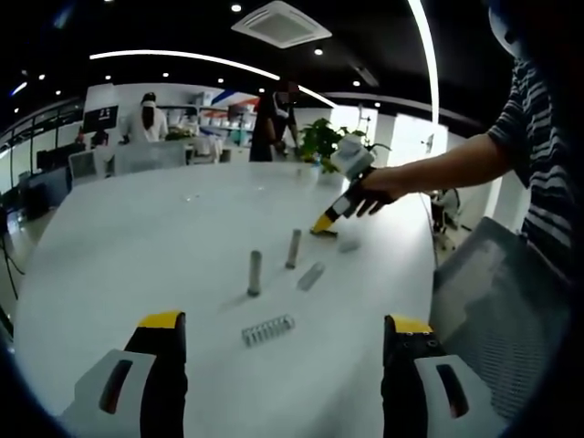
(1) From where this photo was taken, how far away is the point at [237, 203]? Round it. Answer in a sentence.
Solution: The camera is separated from the point at [237, 203] by 50 cm.
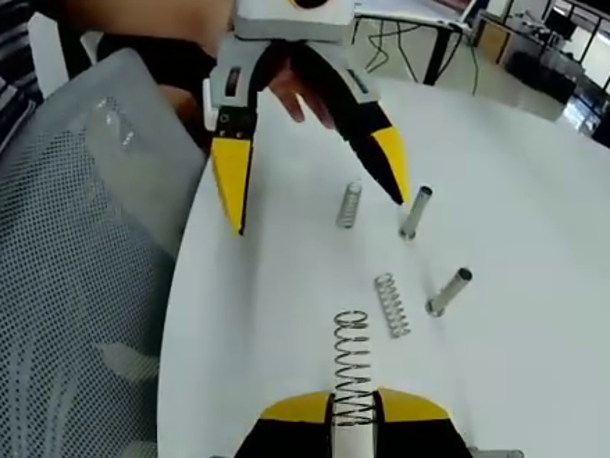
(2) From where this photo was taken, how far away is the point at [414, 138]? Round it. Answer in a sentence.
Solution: The camera is separated from the point at [414, 138] by 38 cm.
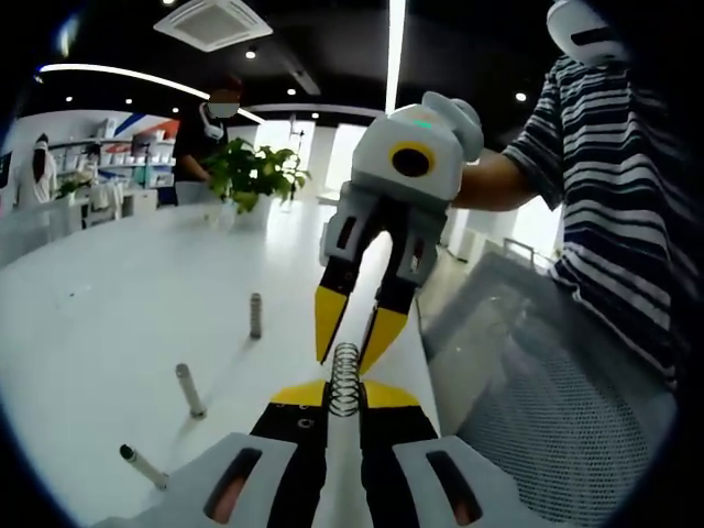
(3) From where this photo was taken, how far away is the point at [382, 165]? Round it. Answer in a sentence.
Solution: The camera is separated from the point at [382, 165] by 13 cm.
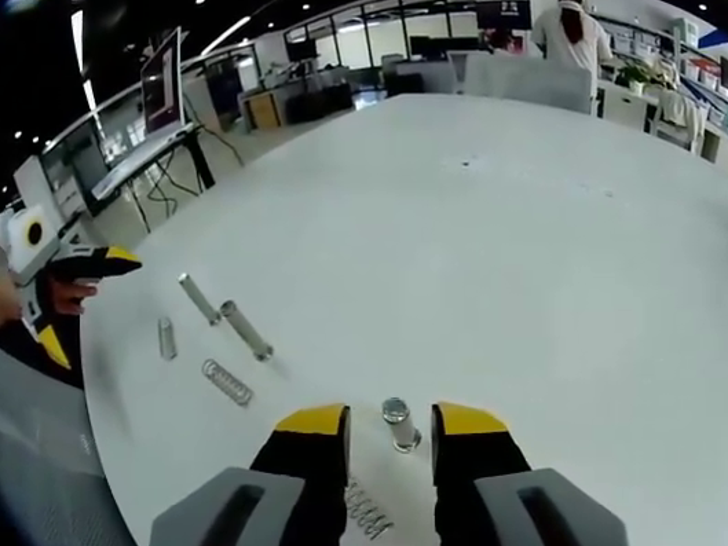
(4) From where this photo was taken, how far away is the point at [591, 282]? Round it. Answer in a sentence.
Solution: The camera is separated from the point at [591, 282] by 19 cm.
